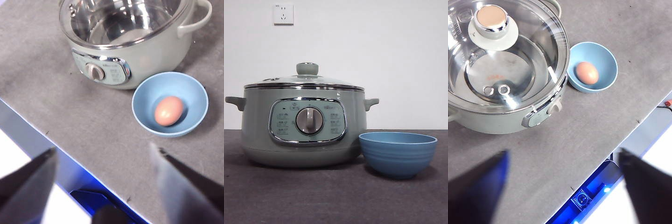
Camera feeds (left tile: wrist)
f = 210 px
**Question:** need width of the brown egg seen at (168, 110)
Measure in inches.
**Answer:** 2.2 inches

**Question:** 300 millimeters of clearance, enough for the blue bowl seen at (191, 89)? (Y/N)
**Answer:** Y

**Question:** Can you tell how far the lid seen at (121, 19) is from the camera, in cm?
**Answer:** 49.8 centimeters

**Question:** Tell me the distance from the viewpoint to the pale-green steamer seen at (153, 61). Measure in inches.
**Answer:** 14.2 inches

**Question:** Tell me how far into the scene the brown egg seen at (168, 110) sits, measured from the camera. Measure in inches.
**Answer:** 14.1 inches

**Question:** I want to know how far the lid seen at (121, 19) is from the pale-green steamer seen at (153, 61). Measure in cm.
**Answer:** 19.5 centimeters

